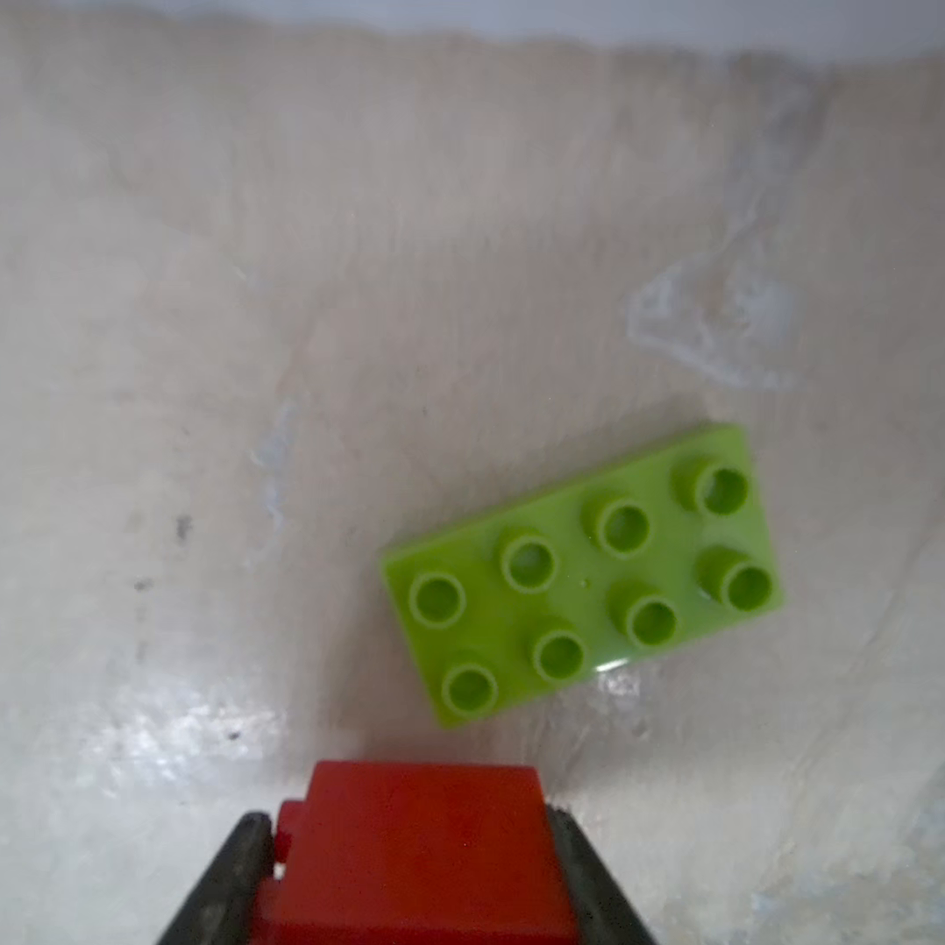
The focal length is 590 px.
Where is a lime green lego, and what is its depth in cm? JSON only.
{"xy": [580, 575], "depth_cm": 10.1}
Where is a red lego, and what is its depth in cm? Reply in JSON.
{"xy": [420, 920], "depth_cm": 7.3}
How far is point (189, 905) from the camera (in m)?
0.075
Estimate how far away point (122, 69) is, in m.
0.096
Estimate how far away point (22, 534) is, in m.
0.111
